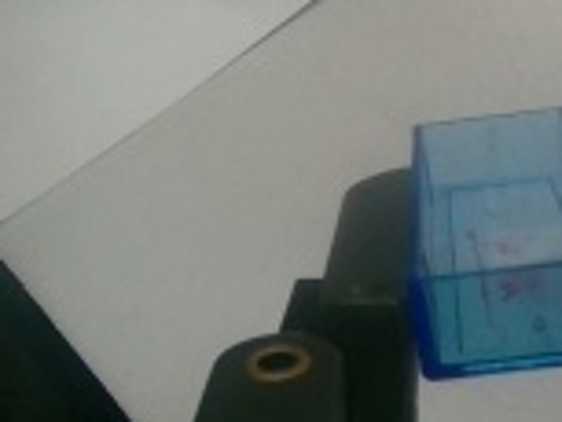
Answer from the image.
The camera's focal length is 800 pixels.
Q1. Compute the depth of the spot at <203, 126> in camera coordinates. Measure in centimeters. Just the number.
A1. 25.9

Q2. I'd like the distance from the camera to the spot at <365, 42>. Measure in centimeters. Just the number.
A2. 26.1

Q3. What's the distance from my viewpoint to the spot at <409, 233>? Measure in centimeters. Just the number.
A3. 9.1

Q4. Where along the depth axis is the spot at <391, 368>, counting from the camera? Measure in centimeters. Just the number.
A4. 7.7

